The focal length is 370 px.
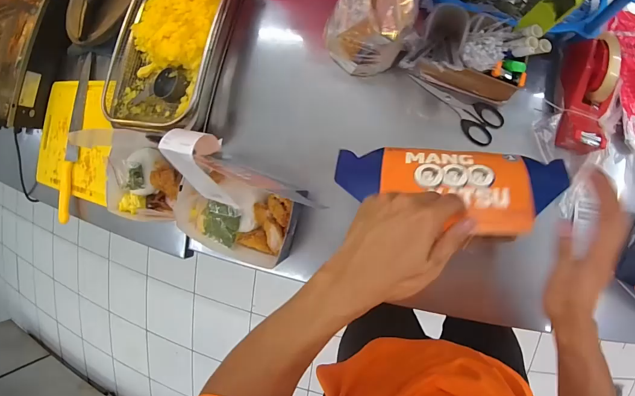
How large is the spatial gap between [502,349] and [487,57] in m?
0.58

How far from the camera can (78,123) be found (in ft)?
2.25

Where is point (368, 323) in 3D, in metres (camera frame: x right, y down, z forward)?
(0.110, 0.288, 0.806)

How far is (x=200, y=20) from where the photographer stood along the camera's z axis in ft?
1.74

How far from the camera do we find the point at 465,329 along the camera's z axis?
0.74 meters

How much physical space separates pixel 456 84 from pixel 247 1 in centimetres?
40.7

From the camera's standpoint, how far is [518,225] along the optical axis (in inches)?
14.07

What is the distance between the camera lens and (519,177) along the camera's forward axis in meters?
0.37

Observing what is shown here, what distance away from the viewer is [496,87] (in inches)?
17.21

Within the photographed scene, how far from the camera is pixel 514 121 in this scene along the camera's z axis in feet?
1.54

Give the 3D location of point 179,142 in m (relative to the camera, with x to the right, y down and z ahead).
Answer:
(-0.160, -0.063, 0.401)

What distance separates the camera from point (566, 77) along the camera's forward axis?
1.355 feet

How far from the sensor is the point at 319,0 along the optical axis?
593 mm

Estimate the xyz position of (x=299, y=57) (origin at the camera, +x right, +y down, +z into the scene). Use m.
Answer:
(-0.037, -0.236, 0.592)
